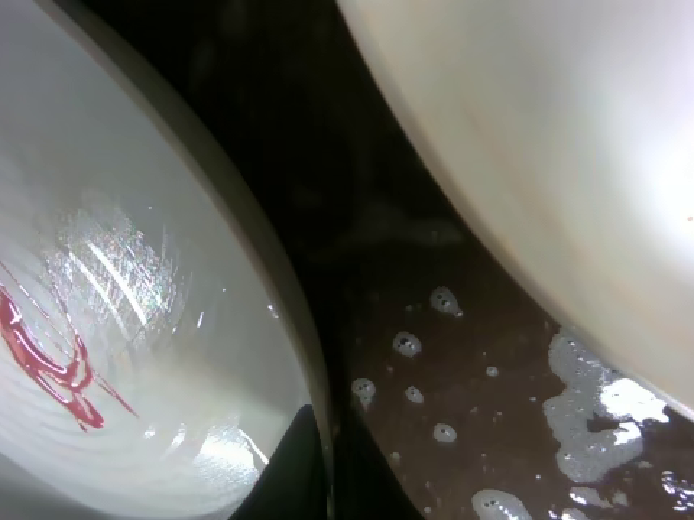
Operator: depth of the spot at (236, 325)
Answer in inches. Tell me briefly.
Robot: 3.9 in.
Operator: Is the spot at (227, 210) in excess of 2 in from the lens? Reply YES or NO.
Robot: YES
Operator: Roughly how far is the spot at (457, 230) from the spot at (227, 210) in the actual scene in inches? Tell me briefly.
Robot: My estimate is 1.7 in.
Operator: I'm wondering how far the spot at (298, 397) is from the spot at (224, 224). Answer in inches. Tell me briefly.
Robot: My estimate is 1.6 in.
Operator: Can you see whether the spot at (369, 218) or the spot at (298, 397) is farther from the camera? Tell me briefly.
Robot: The spot at (298, 397) sits farther back.
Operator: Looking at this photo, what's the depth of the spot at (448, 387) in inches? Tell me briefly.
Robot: Approximately 3.6 in.
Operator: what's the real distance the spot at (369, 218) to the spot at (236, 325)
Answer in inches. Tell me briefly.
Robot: Looks like 1.5 in.
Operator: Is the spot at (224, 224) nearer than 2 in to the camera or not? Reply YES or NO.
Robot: NO
